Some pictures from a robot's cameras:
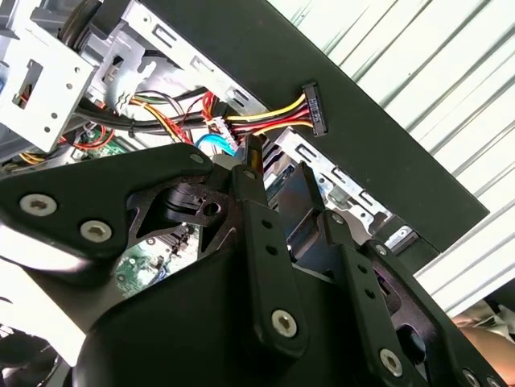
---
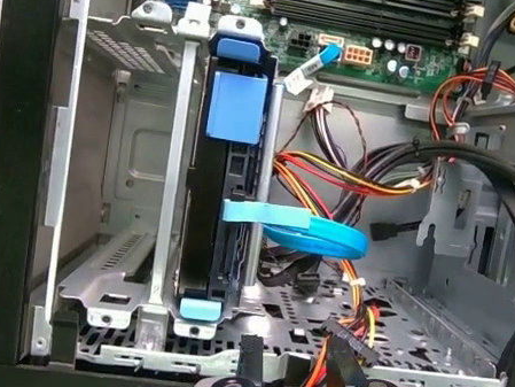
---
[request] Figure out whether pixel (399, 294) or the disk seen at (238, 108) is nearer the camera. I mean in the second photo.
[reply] The disk seen at (238, 108).
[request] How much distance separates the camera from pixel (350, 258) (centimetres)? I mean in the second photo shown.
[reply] 21.7 cm.
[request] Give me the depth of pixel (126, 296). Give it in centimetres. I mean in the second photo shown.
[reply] 20.3 cm.
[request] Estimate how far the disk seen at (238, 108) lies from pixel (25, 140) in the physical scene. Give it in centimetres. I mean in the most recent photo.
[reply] 7.8 cm.
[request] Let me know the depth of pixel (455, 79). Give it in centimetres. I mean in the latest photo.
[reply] 30.2 cm.
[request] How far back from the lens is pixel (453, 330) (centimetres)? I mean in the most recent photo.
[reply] 24.3 cm.
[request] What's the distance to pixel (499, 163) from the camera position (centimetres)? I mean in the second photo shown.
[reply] 24.8 cm.
